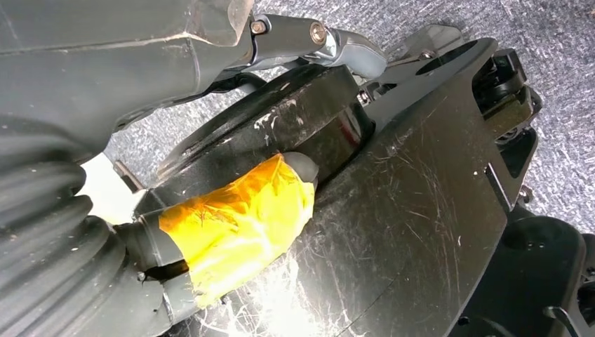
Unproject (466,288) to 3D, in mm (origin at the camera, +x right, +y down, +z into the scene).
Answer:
(89, 62, 159)

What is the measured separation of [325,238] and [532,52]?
0.621 m

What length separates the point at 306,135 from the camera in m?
0.123

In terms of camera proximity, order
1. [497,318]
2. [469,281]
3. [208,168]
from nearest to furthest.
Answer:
[208,168] → [469,281] → [497,318]

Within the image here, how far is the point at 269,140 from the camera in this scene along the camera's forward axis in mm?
118

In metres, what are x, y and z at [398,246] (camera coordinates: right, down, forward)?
(0.045, 0.034, 0.137)

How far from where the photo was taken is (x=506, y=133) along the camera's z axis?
199mm

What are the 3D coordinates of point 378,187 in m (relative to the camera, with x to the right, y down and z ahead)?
(0.035, 0.007, 0.134)

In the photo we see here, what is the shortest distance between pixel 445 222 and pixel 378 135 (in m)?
0.058

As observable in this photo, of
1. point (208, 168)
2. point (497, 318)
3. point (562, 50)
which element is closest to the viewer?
point (208, 168)

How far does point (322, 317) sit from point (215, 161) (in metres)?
0.077

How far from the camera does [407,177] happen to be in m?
0.143

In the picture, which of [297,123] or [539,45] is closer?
[297,123]

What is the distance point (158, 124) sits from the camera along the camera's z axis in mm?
1085

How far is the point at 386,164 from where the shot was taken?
13.8 cm

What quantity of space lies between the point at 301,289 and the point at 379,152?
68mm

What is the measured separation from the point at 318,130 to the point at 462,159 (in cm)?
9.4

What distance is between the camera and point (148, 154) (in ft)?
3.899

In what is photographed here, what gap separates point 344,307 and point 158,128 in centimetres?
112.2

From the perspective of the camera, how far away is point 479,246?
16.8cm

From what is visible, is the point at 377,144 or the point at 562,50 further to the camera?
the point at 562,50

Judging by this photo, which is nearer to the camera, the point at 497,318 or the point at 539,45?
the point at 497,318

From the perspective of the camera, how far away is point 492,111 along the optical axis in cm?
20.4
